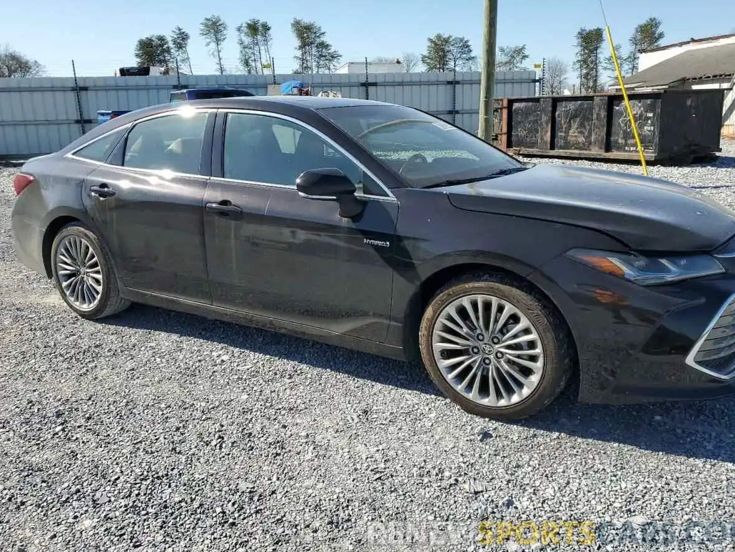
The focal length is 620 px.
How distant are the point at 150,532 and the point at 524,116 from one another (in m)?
14.4

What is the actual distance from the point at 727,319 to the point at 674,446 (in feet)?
2.13

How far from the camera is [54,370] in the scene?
13.1 ft

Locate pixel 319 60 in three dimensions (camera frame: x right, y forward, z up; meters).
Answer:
(-5.44, 69.50, 24.26)

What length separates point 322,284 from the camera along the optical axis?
141 inches

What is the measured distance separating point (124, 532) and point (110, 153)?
3040mm

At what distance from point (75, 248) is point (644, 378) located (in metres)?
4.06

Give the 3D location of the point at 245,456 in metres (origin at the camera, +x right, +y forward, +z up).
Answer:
(-0.58, 2.95, -0.85)

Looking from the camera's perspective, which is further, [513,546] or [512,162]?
[512,162]

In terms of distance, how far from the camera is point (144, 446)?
121 inches

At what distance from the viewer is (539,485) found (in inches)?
105

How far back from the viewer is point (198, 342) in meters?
4.41

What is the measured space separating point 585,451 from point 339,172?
6.19ft

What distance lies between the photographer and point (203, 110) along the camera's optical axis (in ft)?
13.7

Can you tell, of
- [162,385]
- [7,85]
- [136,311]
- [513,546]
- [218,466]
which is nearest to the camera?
[513,546]

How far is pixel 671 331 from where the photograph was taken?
8.94 feet

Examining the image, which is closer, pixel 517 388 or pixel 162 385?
pixel 517 388

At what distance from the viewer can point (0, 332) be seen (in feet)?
15.3

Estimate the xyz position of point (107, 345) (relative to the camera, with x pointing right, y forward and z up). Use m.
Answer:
(-1.83, 4.38, -0.49)

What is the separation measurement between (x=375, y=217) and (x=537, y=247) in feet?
2.98

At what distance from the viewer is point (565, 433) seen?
3.08 metres

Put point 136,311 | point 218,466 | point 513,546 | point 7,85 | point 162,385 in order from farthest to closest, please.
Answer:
point 7,85
point 136,311
point 162,385
point 218,466
point 513,546

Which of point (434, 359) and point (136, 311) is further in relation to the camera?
point (136, 311)
